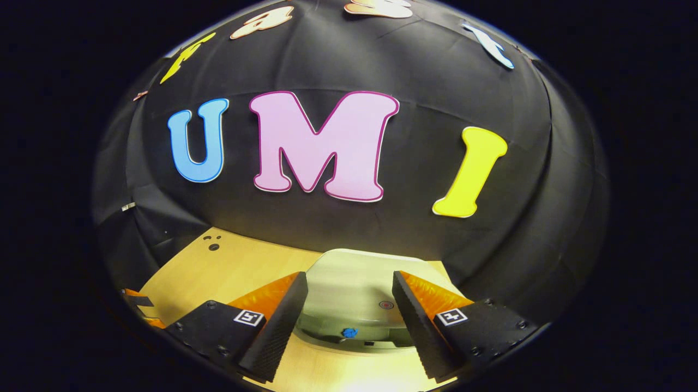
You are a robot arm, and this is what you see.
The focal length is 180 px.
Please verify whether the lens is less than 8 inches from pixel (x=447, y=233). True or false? false
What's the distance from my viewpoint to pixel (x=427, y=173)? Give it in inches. 15.7 inches
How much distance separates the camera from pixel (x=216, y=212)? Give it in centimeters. 55.4 centimeters
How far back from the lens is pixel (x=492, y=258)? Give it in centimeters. 52.2 centimeters
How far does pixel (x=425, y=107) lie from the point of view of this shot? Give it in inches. 12.3 inches
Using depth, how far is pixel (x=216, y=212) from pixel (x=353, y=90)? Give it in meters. 0.676 meters
